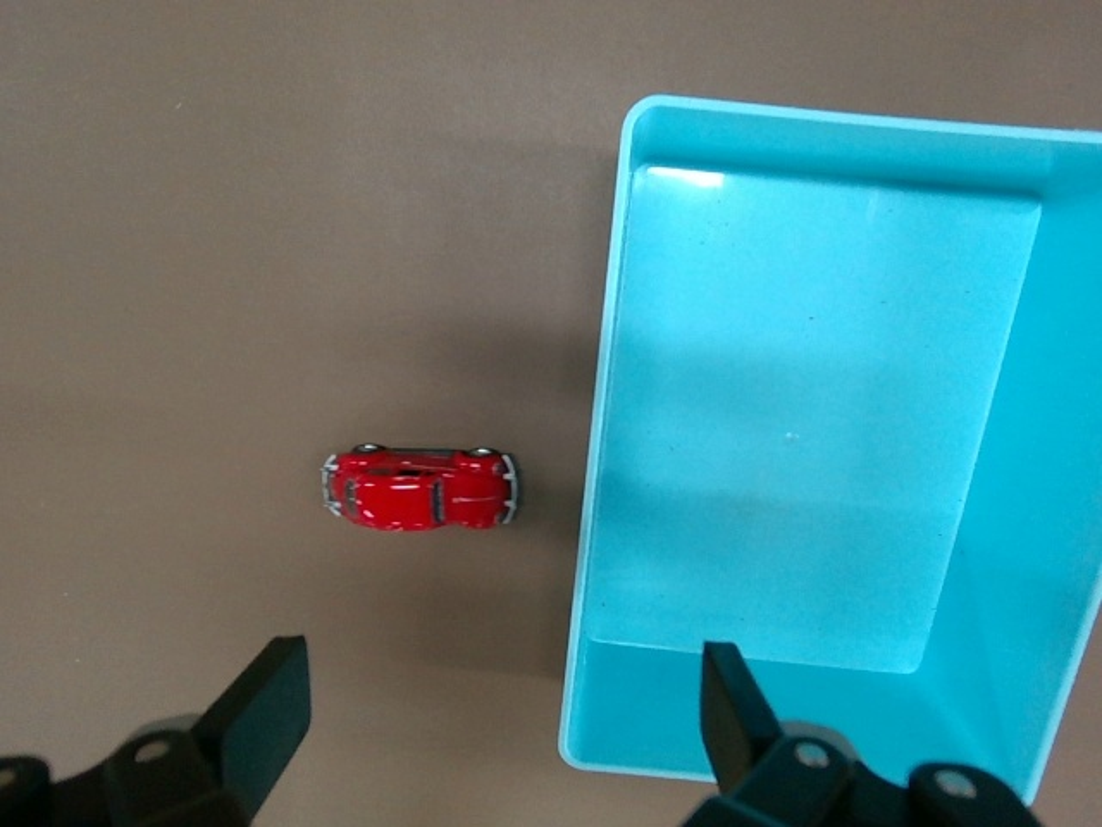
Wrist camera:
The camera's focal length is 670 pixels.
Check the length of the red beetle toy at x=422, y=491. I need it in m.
0.119
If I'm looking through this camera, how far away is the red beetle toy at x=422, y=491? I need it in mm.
378
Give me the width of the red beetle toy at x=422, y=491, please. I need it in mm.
50
